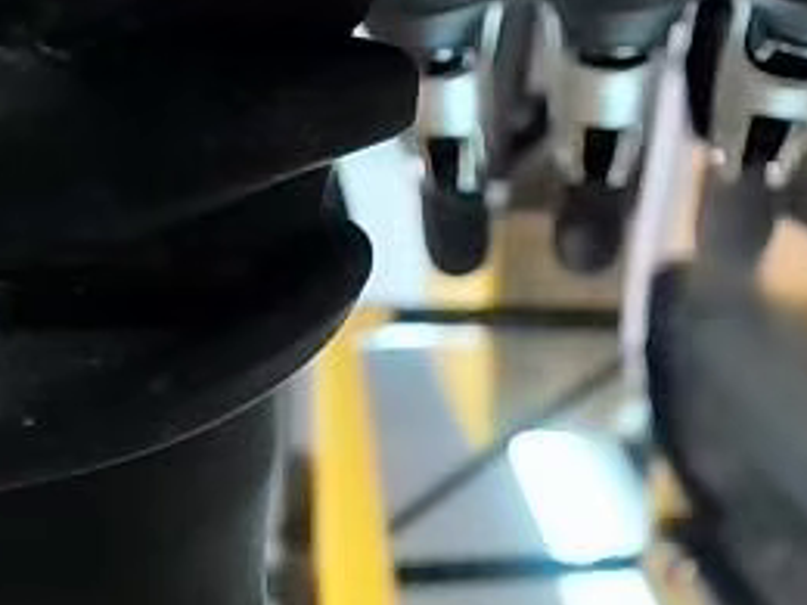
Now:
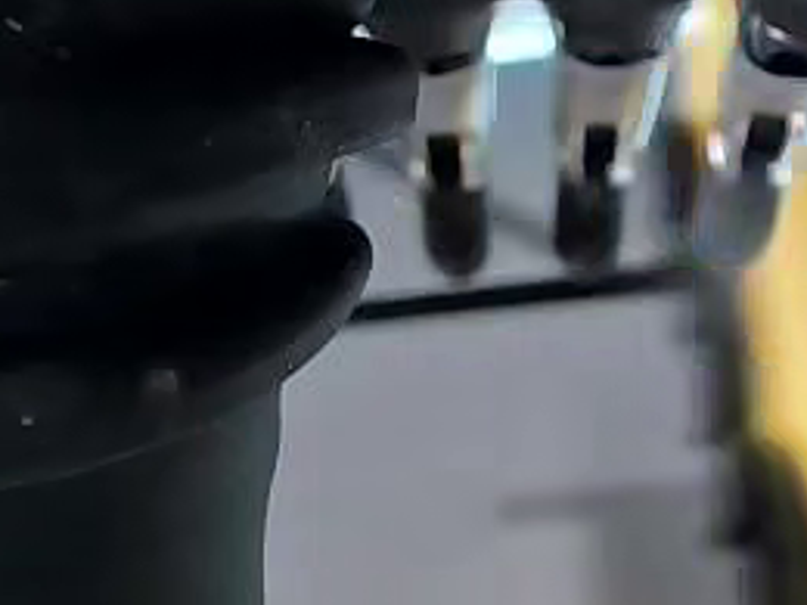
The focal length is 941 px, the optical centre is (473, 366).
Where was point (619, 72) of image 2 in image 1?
on the gripper
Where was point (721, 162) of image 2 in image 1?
on the gripper
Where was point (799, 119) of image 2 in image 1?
on the gripper
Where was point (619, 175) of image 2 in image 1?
on the gripper
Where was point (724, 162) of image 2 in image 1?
on the gripper
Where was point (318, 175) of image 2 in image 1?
on the gripper
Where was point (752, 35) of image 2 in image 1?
on the gripper
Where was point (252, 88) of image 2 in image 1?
on the gripper
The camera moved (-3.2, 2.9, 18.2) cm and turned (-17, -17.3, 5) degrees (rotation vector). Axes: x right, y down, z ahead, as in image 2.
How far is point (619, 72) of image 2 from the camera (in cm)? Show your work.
Same point in image 1: it moves with the camera, so can't triangulate
Estimated depth: about 14.9 cm
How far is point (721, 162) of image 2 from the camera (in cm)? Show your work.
Same point in image 1: it moves with the camera, so can't triangulate
Estimated depth: about 17.5 cm
